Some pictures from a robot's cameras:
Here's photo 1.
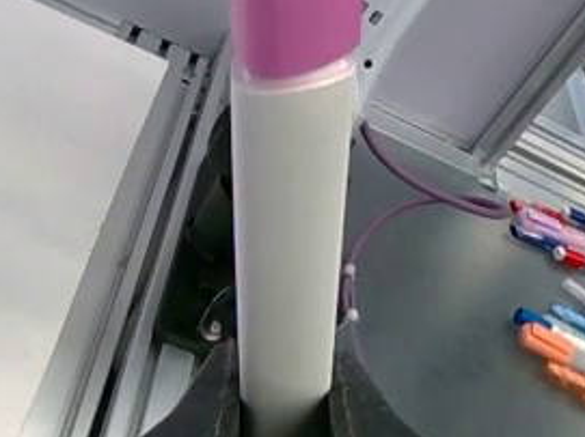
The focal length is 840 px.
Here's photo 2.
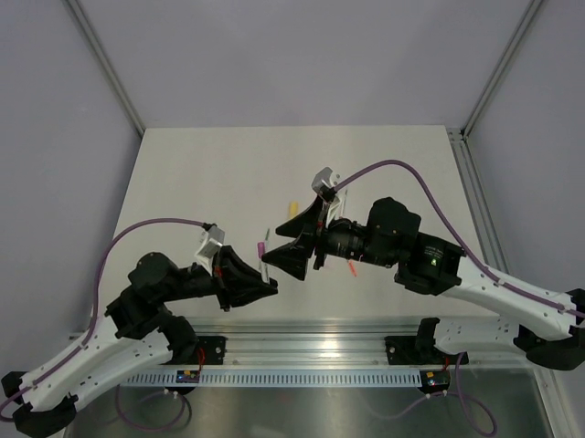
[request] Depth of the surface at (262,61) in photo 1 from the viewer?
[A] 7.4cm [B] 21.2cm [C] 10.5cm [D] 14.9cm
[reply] A
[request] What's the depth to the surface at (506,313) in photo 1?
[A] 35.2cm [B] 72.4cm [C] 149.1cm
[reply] B
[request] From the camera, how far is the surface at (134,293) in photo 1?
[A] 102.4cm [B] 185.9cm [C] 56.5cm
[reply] C
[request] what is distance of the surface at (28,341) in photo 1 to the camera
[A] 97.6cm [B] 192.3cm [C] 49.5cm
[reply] C
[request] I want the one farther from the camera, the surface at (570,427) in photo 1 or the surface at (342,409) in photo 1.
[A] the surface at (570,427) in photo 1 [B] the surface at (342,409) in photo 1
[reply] A
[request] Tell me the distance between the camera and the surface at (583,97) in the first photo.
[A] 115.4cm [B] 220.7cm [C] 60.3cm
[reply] A
